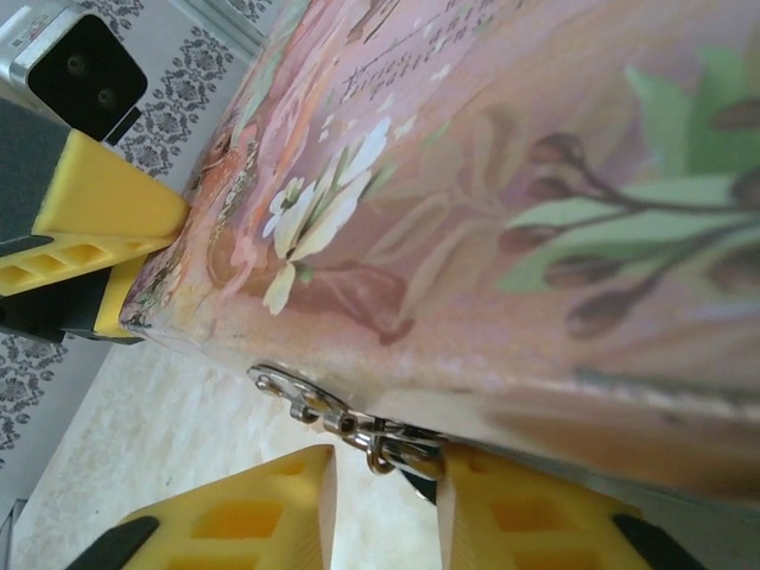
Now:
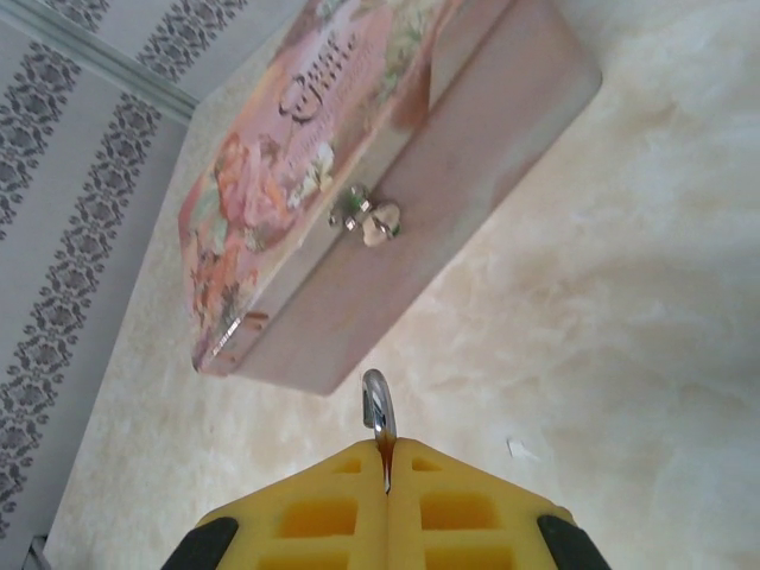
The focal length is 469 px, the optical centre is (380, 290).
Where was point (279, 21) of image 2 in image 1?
out of view
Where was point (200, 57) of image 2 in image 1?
out of view
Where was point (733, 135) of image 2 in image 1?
out of view
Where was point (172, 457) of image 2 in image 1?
[126, 493]
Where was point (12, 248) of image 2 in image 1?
hidden
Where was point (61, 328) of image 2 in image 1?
hidden
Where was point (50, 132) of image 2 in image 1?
hidden
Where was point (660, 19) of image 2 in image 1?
out of view
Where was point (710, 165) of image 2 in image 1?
out of view
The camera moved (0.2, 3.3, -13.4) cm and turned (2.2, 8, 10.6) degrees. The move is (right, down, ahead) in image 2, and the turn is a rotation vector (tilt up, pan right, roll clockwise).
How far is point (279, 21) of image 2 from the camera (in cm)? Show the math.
Same point in image 1: out of view, so can't triangulate
Depth ≈ 65.7 cm
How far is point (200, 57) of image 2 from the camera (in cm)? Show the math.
Same point in image 1: out of view, so can't triangulate
Depth ≈ 75.3 cm
